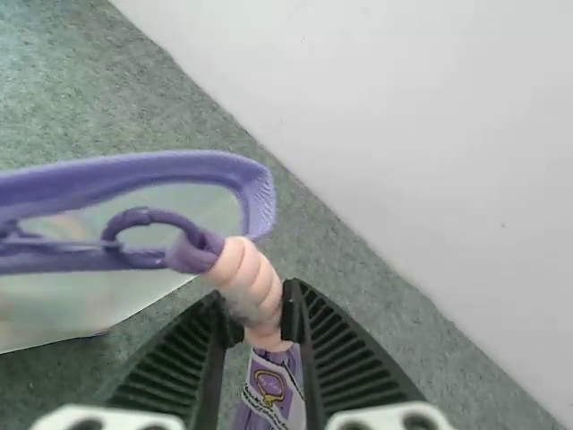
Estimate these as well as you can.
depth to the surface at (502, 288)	17 in.
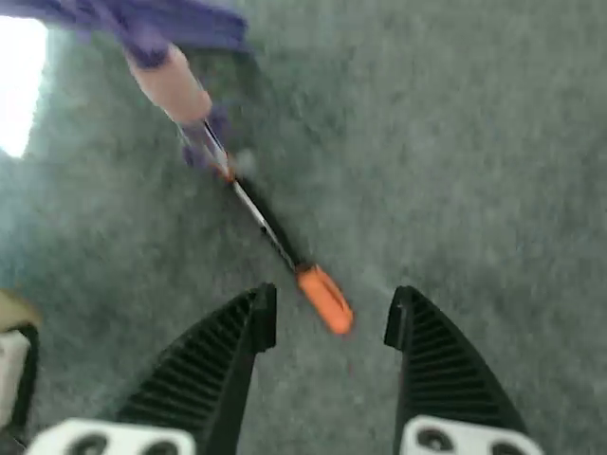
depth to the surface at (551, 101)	11 in.
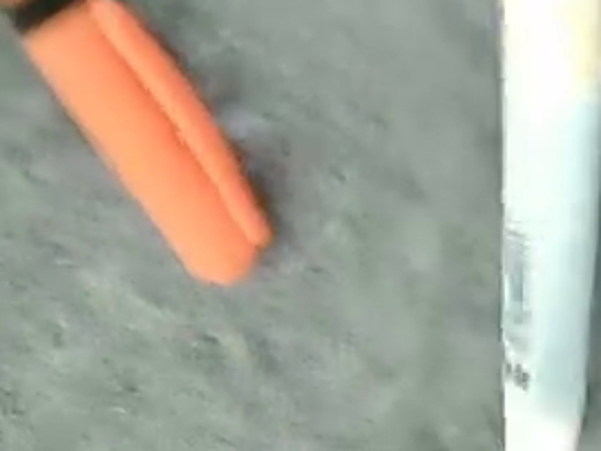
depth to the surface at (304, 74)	6 in.
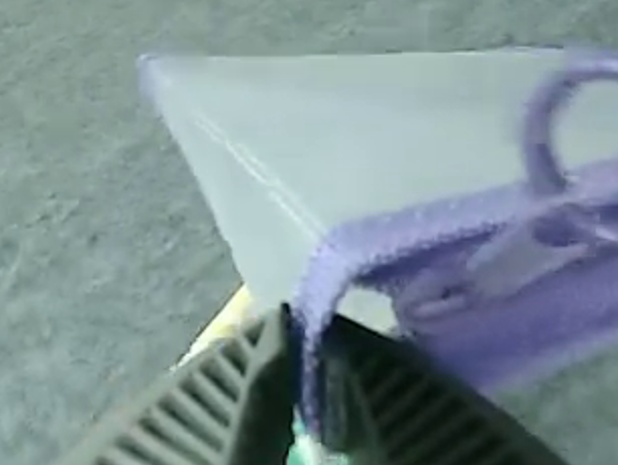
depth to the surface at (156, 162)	13 in.
